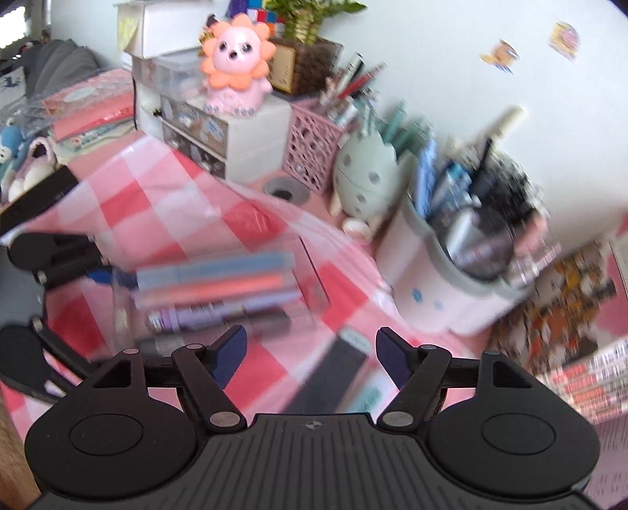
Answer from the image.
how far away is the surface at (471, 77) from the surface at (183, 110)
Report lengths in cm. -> 32.3 cm
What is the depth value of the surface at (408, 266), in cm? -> 26.0 cm
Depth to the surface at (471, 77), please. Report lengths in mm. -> 223 mm
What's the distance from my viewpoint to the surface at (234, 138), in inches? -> 10.9 in
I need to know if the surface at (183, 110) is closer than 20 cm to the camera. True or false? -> False
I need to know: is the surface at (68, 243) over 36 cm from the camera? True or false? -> False
